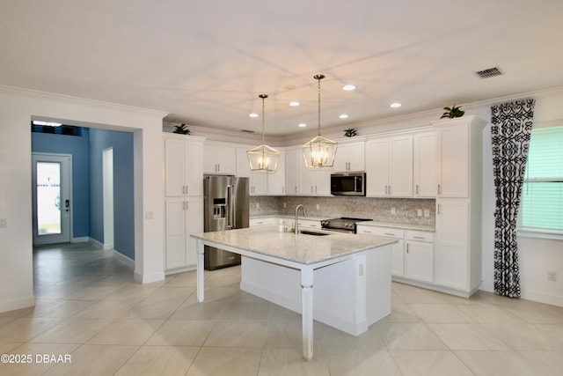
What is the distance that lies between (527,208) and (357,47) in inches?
134

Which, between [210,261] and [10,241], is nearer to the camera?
[10,241]

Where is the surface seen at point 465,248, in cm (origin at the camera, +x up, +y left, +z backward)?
(-82, -250, -416)

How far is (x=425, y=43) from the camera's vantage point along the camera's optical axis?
2609mm

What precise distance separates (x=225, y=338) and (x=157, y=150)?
322 centimetres

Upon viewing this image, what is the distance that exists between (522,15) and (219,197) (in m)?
4.80

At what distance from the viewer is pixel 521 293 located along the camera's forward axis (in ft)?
13.6

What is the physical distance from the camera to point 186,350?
288cm

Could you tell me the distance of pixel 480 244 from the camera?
4461mm

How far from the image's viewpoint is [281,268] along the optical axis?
397 centimetres

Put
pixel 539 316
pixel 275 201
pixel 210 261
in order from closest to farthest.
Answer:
pixel 539 316 < pixel 210 261 < pixel 275 201

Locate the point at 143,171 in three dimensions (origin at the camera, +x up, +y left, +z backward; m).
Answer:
(0.26, 2.18, -4.86)

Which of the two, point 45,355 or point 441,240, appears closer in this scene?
point 45,355

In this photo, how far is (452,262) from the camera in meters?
4.28

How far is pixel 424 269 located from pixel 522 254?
1253mm

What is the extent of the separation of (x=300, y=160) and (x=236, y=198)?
66.7 inches

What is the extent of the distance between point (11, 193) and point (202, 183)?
8.74ft

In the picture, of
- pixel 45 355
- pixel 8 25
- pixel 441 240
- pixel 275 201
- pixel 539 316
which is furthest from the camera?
pixel 275 201

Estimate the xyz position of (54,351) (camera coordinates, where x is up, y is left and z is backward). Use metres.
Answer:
(-1.53, 2.12, -2.87)

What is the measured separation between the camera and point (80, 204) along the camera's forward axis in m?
8.45

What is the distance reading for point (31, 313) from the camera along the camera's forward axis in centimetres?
373

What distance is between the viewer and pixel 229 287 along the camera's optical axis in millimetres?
4664
